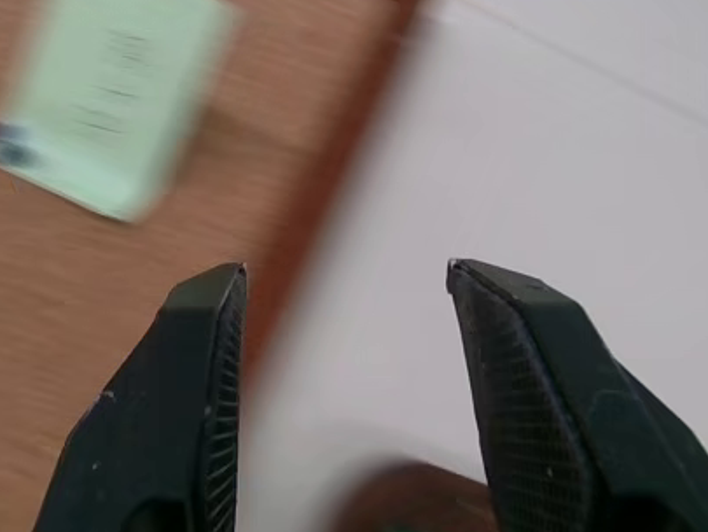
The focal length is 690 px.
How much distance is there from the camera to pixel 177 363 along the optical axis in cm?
7.0

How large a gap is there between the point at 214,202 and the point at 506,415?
14.2 centimetres

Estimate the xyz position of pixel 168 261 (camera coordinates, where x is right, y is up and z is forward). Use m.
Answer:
(-0.053, 0.001, 0.191)

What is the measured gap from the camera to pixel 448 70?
0.281 meters

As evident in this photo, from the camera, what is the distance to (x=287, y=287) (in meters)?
0.202

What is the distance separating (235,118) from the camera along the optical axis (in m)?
0.226

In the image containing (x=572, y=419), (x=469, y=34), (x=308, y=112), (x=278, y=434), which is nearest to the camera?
(x=572, y=419)

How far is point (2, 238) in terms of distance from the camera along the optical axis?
177mm

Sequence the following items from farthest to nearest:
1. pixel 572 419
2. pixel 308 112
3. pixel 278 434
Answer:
pixel 308 112
pixel 278 434
pixel 572 419

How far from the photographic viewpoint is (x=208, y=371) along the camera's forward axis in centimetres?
6.9

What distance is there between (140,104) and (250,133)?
0.127ft

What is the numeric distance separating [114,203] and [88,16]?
5.5 centimetres

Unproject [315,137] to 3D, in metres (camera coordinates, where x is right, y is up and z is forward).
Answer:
(-0.013, 0.044, 0.232)

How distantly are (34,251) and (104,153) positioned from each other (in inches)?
1.54

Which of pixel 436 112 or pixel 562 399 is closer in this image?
pixel 562 399

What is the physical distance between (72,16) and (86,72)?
17 millimetres

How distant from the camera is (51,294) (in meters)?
0.174

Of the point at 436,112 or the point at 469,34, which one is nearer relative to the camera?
the point at 436,112

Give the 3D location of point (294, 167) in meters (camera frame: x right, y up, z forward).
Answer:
(-0.019, 0.032, 0.222)

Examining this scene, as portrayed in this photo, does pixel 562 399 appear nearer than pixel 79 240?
Yes

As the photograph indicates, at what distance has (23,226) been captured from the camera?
18.1 centimetres

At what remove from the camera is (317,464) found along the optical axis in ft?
0.583

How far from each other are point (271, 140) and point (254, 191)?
23mm
